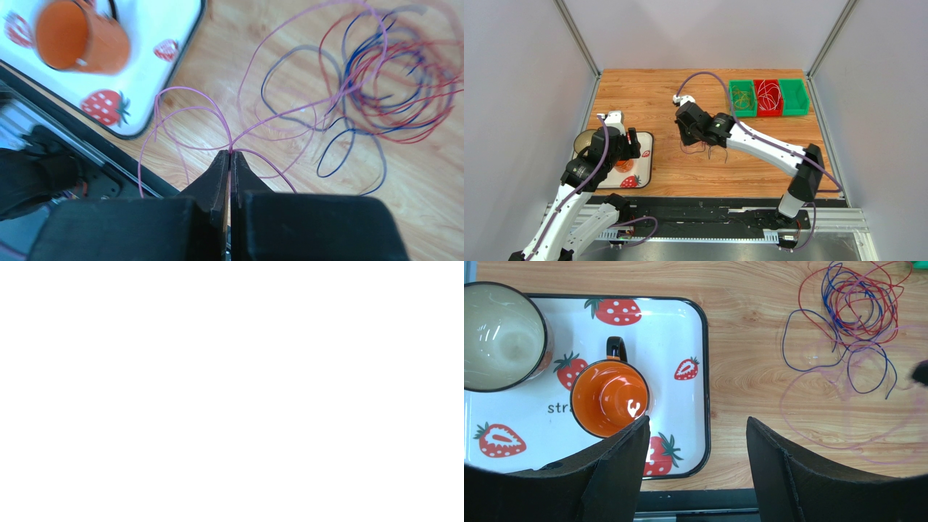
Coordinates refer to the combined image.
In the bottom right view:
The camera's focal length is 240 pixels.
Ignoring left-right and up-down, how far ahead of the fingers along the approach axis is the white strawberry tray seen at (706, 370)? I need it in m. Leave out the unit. 0.173
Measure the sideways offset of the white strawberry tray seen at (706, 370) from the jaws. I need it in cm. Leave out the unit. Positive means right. 1.0
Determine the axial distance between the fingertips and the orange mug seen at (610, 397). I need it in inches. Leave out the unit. 5.1
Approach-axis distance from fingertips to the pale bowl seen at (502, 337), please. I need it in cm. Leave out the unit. 17.5
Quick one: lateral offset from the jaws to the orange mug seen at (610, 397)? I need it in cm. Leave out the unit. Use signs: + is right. -12.8
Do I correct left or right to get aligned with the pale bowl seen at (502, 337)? left
